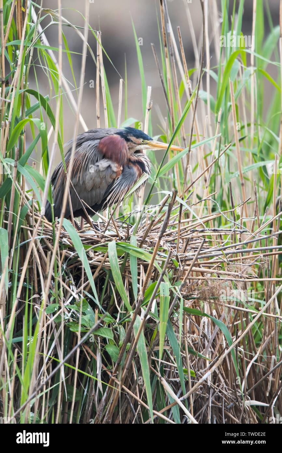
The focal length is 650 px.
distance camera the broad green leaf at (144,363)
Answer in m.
~1.94 metres
